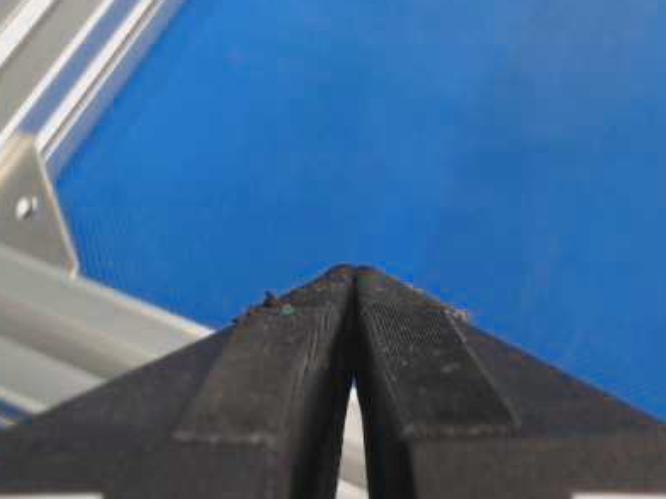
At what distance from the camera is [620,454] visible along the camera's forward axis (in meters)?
0.07

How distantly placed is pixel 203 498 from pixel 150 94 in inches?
8.40

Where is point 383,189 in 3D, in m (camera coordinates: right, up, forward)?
(0.012, 0.014, 0.257)

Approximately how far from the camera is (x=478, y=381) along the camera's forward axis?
0.09 m

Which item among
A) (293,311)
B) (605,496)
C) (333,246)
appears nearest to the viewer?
(605,496)

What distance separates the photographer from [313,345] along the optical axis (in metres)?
0.11

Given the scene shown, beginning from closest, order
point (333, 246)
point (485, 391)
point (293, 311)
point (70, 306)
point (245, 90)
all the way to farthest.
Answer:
point (485, 391), point (293, 311), point (70, 306), point (333, 246), point (245, 90)

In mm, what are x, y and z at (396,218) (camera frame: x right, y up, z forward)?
(15, 7, 253)

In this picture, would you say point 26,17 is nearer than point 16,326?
No

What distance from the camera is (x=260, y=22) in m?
0.28

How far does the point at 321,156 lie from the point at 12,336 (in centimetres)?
8.5

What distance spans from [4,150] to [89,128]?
0.076ft

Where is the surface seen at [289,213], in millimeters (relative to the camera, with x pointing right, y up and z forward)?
(-10, 9, 253)

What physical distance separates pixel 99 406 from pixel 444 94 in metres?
0.20

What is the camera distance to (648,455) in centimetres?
7.3

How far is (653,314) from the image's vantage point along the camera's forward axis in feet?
0.79

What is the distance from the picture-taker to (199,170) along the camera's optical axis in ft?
0.85

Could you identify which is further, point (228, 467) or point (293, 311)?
point (293, 311)

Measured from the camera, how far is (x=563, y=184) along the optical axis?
0.849 ft

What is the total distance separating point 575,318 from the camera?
0.24 meters

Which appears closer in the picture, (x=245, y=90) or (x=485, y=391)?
(x=485, y=391)

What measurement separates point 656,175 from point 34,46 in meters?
0.15
